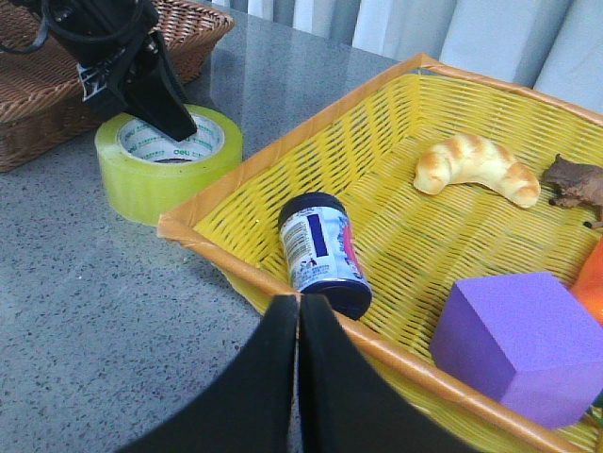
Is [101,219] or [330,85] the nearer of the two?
[101,219]

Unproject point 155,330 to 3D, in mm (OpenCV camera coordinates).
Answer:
(-88, 71, 288)

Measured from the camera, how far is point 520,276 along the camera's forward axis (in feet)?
0.87

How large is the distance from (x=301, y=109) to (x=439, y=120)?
15.2cm

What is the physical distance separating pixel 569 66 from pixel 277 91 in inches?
14.67

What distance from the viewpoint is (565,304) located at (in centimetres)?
24.8

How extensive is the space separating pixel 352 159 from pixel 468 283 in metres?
0.18

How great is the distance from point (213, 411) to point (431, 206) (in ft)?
1.20

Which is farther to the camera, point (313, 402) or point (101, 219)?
point (101, 219)

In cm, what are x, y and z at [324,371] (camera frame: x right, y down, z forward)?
(0.4, 2.6, 7.8)

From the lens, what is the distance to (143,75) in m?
0.32

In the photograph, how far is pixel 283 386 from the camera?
0.07 metres

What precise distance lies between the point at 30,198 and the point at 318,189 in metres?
0.22

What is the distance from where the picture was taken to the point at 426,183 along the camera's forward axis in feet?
1.34

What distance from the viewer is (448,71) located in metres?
0.49

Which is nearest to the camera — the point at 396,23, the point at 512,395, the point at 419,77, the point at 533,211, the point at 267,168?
the point at 512,395

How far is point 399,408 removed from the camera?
67 mm

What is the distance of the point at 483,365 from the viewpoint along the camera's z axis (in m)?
0.23

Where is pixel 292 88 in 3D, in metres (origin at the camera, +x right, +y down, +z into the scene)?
(-0.007, -0.155, 0.567)

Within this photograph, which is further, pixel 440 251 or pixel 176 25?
pixel 176 25

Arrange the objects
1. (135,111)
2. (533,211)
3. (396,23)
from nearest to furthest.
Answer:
(135,111) → (533,211) → (396,23)

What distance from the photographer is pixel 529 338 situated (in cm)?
22.8

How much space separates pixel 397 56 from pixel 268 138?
1.134 feet
